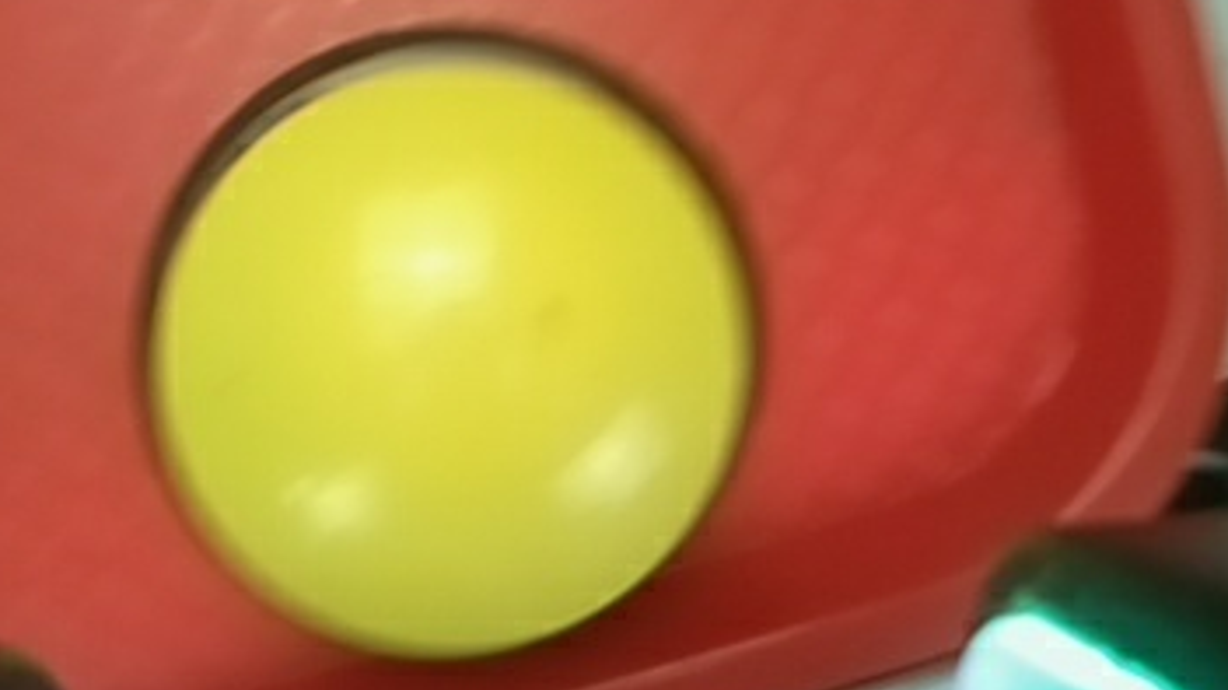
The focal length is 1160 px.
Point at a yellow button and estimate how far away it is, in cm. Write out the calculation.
Position in the image: (453, 334)
Edge pixels: (288, 612), (611, 95)
Span in the image = sqrt((611 - 288)^2 + (612 - 95)^2) = 610 px
True span: about 7.5 cm
Depth = focal length * true span / span in the image = 1160 * 7.5 / 610 = 14.3 cm
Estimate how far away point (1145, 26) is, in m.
0.158
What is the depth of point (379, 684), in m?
0.170
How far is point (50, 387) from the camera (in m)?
0.170
